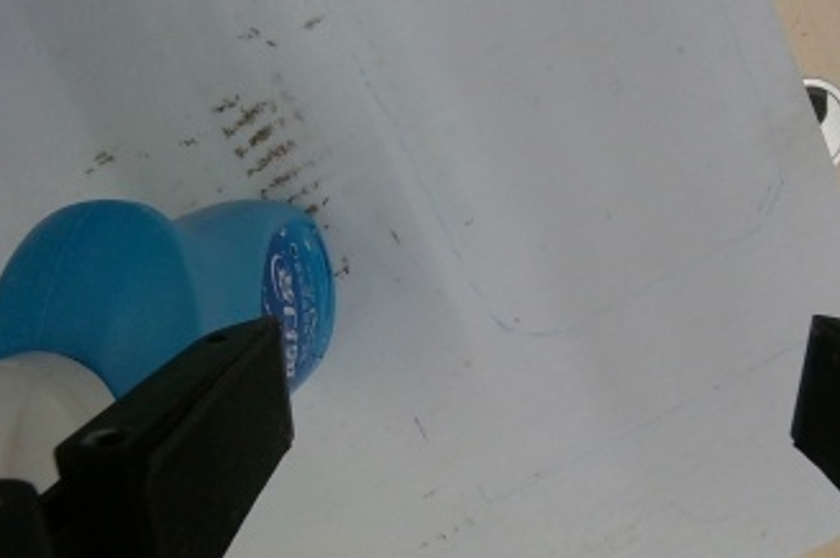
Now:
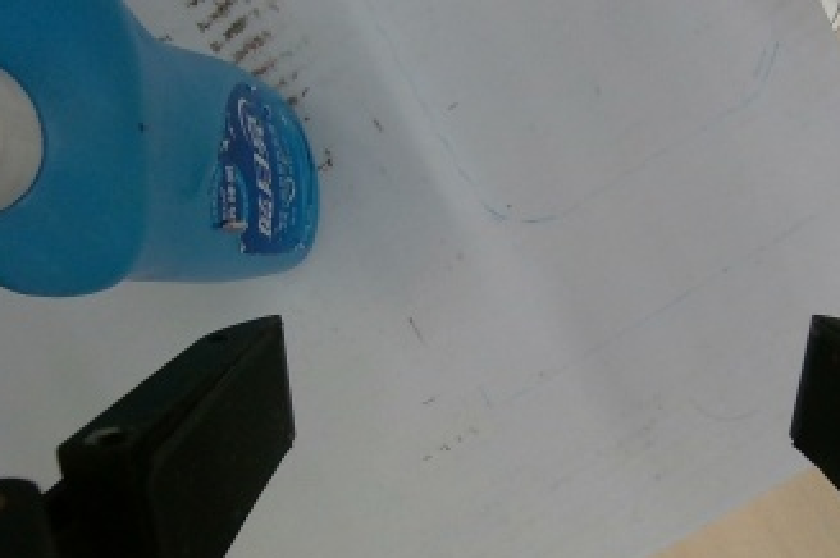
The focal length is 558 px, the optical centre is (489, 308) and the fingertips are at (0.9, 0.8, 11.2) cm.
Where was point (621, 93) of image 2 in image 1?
[631, 219]
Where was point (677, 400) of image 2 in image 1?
[662, 502]
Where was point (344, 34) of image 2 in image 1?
[367, 148]
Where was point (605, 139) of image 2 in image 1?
[613, 262]
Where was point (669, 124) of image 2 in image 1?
[674, 251]
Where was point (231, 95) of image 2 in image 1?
[267, 256]
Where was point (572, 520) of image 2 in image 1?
out of view
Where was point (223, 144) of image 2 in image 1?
[260, 304]
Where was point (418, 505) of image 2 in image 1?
out of view
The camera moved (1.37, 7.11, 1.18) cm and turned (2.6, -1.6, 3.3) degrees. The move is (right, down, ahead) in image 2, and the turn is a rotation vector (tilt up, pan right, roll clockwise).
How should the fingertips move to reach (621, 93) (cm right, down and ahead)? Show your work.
In image 1: (631, 219)
Lens distortion: small
Corrected for the turn = (631, 219) rotated by (-2.6, 1.6, -3.3) degrees = (642, 236)
Disparity in y = 236 - 93 = 143 px
Pixels from centre = 236 - 308 = -72 px
Depth = (focal length × move down - pixels from centre × move ahead) / disparity = (558 × 7.11 - (-72) × 1.18) / 143 = (3967.38 - (-84.96)) / 143 = 4052.34 / 143 = 28.3 cm
Right of the camera = (x - centre x) × depth / focal length = (621 - 489) × 28.3 / 558 = 6.7 cm
Down from the camera = (y - centre y) × depth / focal length = (93 - 308) × 28.3 / 558 = -10.9 cm
Offset = (right, down, depth) - fingertips = (6.7, -10.9, 28.3) - (0.9, 0.8, 11.2) = (5.8, -11.7, 17.1) cm
Would closing now pinch that exact spot? no
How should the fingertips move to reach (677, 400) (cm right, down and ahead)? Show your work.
In image 1: (662, 502)
Lens distortion: small
Corrected for the turn = (662, 502) rotated by (-2.6, 1.6, -3.3) degrees = (694, 522)
Disparity in y = 522 - 400 = 122 px
Pixels from centre = 522 - 308 = 214 px
Depth = (focal length × move down - pixels from centre × move ahead) / disparity = (558 × 7.11 - 214 × 1.18) / 122 = (3967.38 - 252.52) / 122 = 3714.86 / 122 = 30.4 cm
Right of the camera = (x - centre x) × depth / focal length = (677 - 489) × 30.4 / 558 = 10.2 cm
Down from the camera = (y - centre y) × depth / focal length = (400 - 308) × 30.4 / 558 = 5.0 cm
Offset = (right, down, depth) - fingertips = (10.2, 5.0, 30.4) - (0.9, 0.8, 11.2) = (9.3, 4.2, 19.2) cm
Would closing now pinch that exact spot? no
